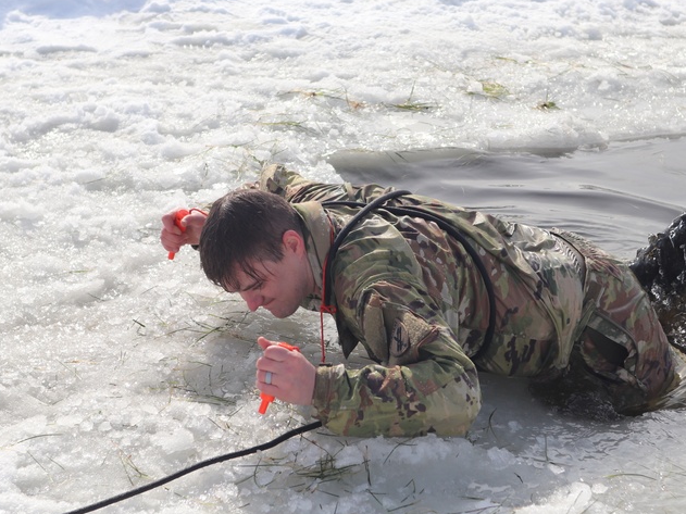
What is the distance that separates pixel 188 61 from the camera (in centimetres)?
670

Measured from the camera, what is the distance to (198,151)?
537 cm

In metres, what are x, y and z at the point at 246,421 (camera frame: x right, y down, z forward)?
(-0.33, 0.55, 3.23)

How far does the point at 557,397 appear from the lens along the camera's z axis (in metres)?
3.55

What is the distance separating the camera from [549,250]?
3404 mm

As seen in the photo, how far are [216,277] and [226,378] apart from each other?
1.94 feet

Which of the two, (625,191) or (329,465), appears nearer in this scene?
(329,465)

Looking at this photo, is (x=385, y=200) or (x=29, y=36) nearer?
(x=385, y=200)

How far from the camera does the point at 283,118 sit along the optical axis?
585cm

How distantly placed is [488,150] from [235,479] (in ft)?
11.0

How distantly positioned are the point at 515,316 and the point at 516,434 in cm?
40

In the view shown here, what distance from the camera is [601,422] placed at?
3367 mm

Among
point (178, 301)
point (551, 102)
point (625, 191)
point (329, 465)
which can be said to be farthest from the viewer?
point (551, 102)

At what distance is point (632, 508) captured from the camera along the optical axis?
2810 millimetres

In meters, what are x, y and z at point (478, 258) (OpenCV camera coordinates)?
(0.46, 0.00, 3.21)

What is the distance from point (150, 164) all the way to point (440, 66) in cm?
249

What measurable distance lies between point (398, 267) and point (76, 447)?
46.4 inches

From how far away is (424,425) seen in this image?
2.80 meters

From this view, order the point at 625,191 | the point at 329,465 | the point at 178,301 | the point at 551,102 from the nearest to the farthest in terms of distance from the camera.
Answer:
the point at 329,465 → the point at 178,301 → the point at 625,191 → the point at 551,102

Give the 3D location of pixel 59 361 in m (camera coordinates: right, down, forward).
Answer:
(-1.05, 0.39, 3.59)

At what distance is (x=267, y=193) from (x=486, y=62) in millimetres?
4162

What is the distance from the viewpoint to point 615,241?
4.81 m

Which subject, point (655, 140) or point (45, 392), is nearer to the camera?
point (45, 392)
